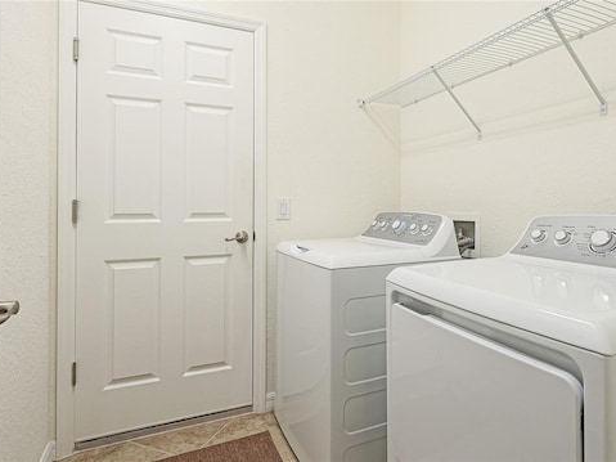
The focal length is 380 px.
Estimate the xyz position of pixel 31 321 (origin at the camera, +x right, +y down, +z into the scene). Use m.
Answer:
(-1.03, 0.34, 1.48)

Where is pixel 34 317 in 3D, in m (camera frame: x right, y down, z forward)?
(-1.04, 0.33, 1.51)

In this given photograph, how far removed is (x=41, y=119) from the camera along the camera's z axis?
1571 mm

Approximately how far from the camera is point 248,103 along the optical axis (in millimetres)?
1995

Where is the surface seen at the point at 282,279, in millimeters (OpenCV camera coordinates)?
(-120, 234, 1824)

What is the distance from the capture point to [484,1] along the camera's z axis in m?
1.67

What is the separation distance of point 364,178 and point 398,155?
0.29 m

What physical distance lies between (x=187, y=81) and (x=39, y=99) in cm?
61

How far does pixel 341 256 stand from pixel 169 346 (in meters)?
1.06

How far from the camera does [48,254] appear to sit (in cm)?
168

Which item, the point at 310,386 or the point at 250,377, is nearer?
the point at 310,386

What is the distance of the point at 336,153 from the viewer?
7.16 feet

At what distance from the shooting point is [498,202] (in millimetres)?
1645

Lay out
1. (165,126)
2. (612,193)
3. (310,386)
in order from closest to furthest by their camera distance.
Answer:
(612,193)
(310,386)
(165,126)

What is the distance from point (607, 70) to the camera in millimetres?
1219

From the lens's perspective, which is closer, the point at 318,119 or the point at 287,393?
the point at 287,393

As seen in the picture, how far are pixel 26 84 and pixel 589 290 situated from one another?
72.7 inches

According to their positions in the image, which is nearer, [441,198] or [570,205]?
[570,205]

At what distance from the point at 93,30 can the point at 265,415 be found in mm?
2025

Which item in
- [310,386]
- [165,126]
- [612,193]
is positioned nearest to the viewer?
[612,193]

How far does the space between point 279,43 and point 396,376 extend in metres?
1.78

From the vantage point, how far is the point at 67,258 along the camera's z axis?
173cm

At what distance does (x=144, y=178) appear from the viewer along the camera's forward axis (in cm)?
184
